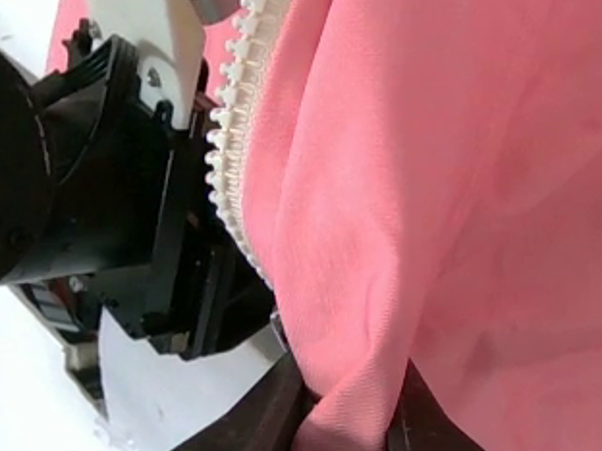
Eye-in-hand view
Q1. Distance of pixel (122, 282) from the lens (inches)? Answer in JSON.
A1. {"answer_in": 10}

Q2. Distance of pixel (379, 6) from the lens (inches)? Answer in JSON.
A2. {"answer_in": 5}

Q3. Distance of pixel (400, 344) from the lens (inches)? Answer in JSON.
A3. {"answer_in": 5}

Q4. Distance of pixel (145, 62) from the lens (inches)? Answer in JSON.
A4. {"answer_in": 9}

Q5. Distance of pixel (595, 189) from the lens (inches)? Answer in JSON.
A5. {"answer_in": 9}

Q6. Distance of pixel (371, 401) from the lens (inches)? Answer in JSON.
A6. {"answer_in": 4}

